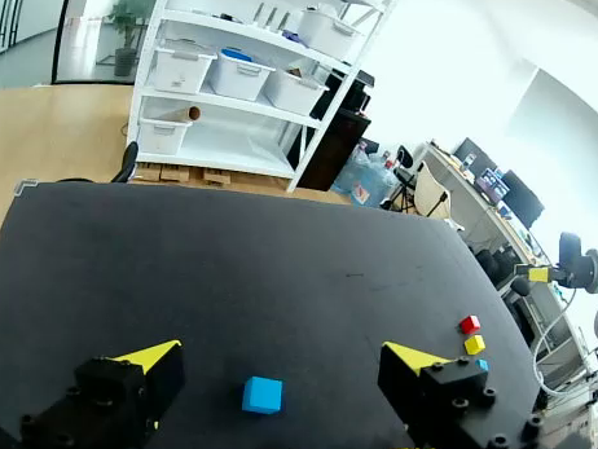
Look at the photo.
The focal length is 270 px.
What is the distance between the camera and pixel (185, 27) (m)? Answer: That's 1.300 m.
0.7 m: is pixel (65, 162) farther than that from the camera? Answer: yep
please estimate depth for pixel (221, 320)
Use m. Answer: Looks like 0.283 m.
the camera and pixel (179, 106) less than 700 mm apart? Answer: nope
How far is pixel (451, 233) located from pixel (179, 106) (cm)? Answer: It's about 157.2 cm.
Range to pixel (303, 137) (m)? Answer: The camera is 1.868 m from pixel (303, 137).
